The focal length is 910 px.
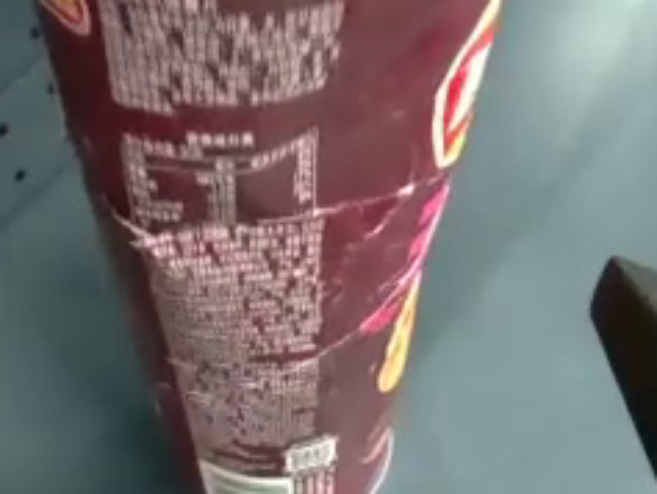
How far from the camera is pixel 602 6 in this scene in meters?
0.394

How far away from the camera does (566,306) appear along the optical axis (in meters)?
0.307

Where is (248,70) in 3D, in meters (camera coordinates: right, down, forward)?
(-0.010, -0.022, 0.114)

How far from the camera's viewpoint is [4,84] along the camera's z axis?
1.000 ft

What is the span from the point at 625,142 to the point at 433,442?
0.139 meters

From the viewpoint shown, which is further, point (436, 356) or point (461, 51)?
point (436, 356)

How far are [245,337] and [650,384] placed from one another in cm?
7.1

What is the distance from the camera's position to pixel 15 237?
32.8cm

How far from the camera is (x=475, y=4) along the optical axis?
0.404 feet

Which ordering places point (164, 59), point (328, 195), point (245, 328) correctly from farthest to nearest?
1. point (245, 328)
2. point (328, 195)
3. point (164, 59)

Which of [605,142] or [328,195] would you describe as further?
[605,142]

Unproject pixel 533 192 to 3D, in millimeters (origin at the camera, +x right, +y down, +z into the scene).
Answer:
(70, -18, 336)

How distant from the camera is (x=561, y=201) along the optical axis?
1.093ft

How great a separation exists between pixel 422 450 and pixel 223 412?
0.102 m

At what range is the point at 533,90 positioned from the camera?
1.203ft

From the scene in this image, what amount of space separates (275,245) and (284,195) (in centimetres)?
1.2

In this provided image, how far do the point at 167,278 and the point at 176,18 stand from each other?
58 mm

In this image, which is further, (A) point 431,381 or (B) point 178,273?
(A) point 431,381

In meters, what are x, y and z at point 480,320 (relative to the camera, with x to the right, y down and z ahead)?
(0.048, 0.024, 0.304)

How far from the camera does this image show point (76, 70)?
0.409 feet

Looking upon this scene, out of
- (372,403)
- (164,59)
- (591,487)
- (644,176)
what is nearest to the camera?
(164,59)

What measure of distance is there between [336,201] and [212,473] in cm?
10.7

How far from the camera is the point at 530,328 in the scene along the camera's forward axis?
0.302 meters
